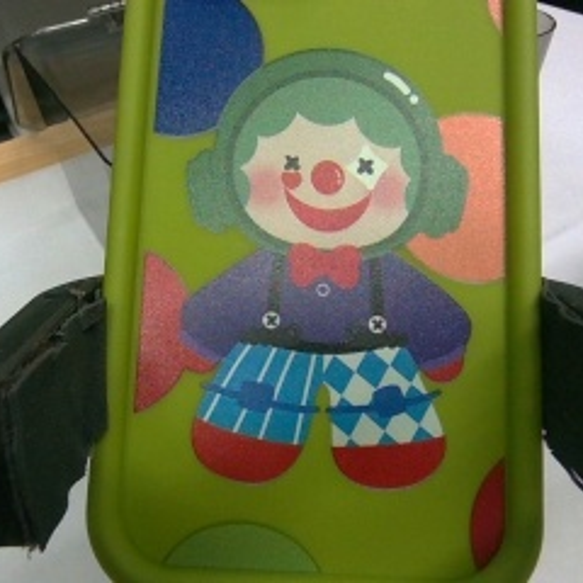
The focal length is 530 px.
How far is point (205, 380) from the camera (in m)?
0.090
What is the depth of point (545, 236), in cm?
29.4
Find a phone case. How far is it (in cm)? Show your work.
Location: (317, 455)
Endpoints: (105, 291), (538, 291)
Apparent span = 538 − 105 = 433 px
Real span ≈ 7.2 cm
Distance from the camera = focal length × real span ÷ apparent span = 530 × 7.2 ÷ 433 = 8.8 cm
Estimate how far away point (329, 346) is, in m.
0.088
